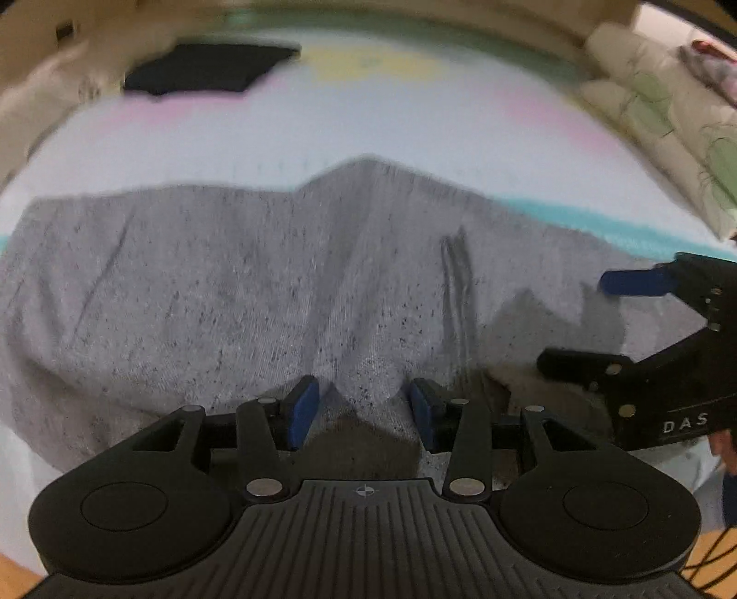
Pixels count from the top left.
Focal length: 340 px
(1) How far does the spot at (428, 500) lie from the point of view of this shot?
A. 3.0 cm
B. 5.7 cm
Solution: B
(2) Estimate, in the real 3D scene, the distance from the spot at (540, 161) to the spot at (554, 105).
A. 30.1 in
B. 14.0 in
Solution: B
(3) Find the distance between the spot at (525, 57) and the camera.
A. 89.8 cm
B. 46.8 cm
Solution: A
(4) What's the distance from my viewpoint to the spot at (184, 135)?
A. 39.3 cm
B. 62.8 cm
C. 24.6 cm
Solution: C
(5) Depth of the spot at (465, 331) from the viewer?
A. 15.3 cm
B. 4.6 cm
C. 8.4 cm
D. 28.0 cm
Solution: A
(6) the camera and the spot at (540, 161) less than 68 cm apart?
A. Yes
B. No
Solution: A
